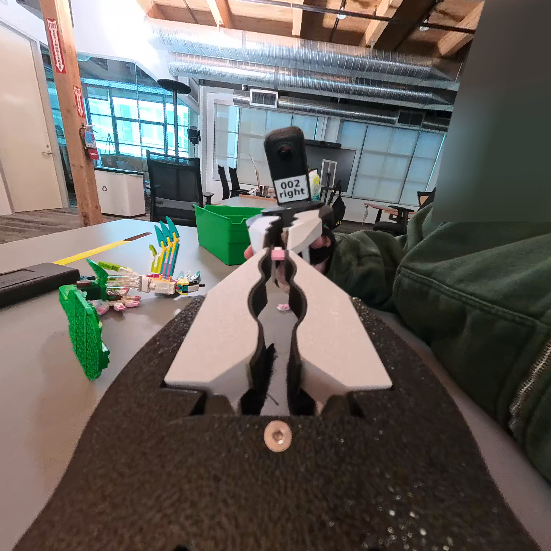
More than 20 centimeters between the camera and the black case at (32, 281)?
1) Yes
2) No
1
What is the depth separation between the tilted green baseplate at (82, 330) and pixel (113, 277), the farther of the two?
1) 6.0 centimeters
2) 12.0 centimeters
2
depth of the grey table at (36, 372)
1) 4.4 centimeters
2) 9.3 centimeters
3) 19.6 centimeters
4) 2.1 centimeters
3
depth from camera for pixel (324, 543)
1) 1.1 centimeters
2) 0.6 centimeters
3) 2.0 centimeters
4) 3.7 centimeters
4
Need depth of the colourful bird at (161, 280) from the camera.
1) 6.9 centimeters
2) 15.0 centimeters
3) 32.7 centimeters
3
